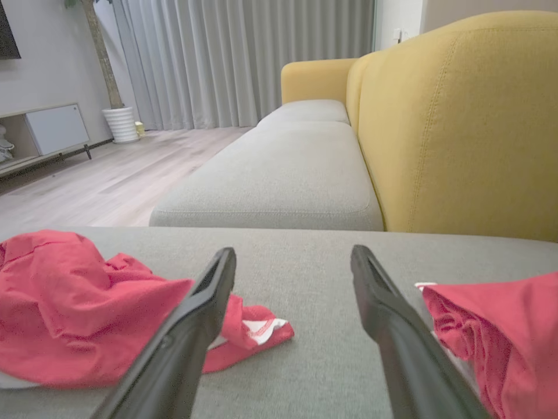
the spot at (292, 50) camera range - 11.4 feet
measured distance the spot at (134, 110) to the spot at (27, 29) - 4.8 feet
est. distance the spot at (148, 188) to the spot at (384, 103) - 5.3 feet
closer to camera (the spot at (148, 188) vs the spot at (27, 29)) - The spot at (148, 188)
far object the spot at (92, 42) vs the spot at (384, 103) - The spot at (92, 42)
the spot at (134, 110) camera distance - 13.0 feet
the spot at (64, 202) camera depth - 5.9 feet
